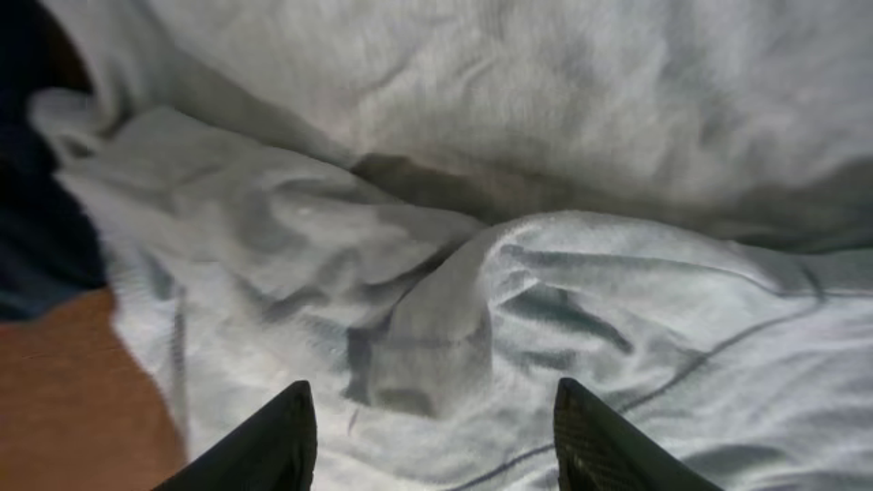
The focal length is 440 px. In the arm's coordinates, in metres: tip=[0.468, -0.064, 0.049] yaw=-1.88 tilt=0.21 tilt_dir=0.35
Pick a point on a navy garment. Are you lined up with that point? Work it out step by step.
Navy garment: at (49, 254)
Going straight down, the gripper lands at: (446, 345)
Error right in the image ≈ -0.121 m
Error up in the image ≈ 0.018 m
Image right, in the arm's axes = (cos(yaw), sin(yaw)) = (cos(-1.88), sin(-1.88)) = (-0.304, -0.953)
Image up, in the arm's axes = (-sin(yaw), cos(yaw)) = (0.953, -0.304)
Move = error right · image right + error up · image up = -0.121 · (-0.304, -0.953) + 0.018 · (0.953, -0.304) = (0.054, 0.110) m
New position = tip + move = (0.468, -0.064) + (0.054, 0.110) = (0.522, 0.046) m
Distance to move = √(0.054² + 0.110²) = 0.123 m
Lined up (within 0.02 m)? 0.123 ≥ 0.02, so no
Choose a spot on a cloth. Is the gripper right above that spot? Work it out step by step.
Cloth: at (310, 142)
Going straight down, the gripper lands at: (446, 345)
Error right in the image ≈ -0.045 m
Error up in the image ≈ 0.051 m
Image right, in the arm's axes = (cos(yaw), sin(yaw)) = (cos(-1.88), sin(-1.88)) = (-0.304, -0.953)
Image up, in the arm's axes = (-sin(yaw), cos(yaw)) = (0.953, -0.304)
Move = error right · image right + error up · image up = -0.045 · (-0.304, -0.953) + 0.051 · (0.953, -0.304) = (0.062, 0.027) m
New position = tip + move = (0.468, -0.064) + (0.062, 0.027) = (0.530, -0.037) m
Distance to move = √(0.062² + 0.027²) = 0.068 m
Lined up (within 0.02 m)? 0.068 ≥ 0.02, so no
